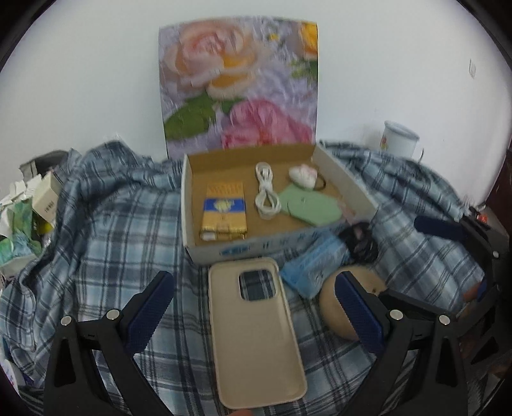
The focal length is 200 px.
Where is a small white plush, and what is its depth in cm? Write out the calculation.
Position in the image: (302, 176)
Edge pixels: (289, 168), (316, 181)
Span in pixels = √((316 - 289)² + (181 - 168)²) = 30 px
Actual span ≈ 4.7 cm
Distance from the camera = focal length · actual span / span in pixels = 200 · 4.7 / 30 = 31.3 cm
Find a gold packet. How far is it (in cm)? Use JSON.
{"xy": [224, 212], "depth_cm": 23.4}
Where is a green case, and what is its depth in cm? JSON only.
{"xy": [308, 206], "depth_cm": 26.6}
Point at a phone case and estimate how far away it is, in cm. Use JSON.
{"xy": [256, 333], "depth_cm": 15.4}
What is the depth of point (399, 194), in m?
0.291
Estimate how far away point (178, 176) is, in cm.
30.0
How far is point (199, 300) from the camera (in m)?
0.177
